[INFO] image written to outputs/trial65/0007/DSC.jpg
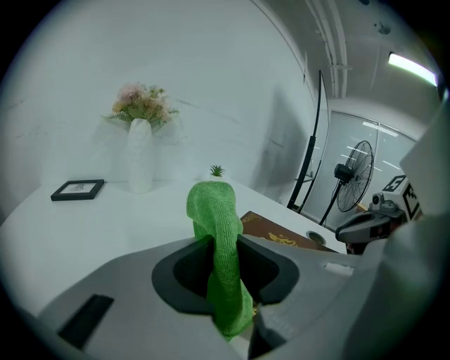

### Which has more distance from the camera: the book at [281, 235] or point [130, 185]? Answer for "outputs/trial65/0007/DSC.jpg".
point [130, 185]

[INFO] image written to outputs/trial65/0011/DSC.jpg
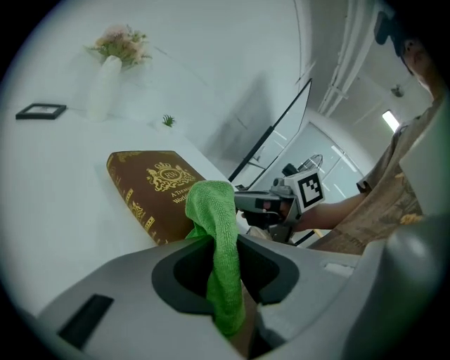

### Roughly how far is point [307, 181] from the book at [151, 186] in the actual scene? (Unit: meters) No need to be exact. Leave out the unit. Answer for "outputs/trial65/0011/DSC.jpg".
0.25

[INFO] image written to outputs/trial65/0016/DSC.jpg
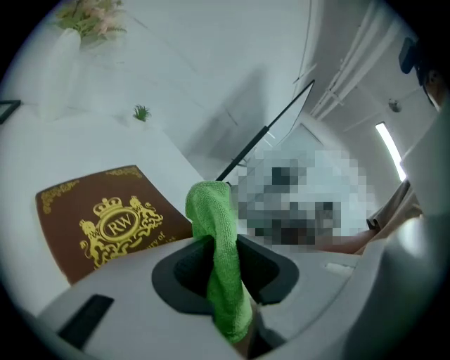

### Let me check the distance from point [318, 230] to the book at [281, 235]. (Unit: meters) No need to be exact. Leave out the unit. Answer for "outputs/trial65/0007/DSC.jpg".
0.24

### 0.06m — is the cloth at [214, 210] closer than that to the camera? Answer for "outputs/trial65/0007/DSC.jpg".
no

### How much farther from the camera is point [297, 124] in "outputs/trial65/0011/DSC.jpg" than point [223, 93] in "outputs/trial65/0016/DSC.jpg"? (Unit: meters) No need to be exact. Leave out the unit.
0.78

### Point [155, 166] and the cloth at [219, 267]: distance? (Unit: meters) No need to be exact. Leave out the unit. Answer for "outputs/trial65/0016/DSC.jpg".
0.29

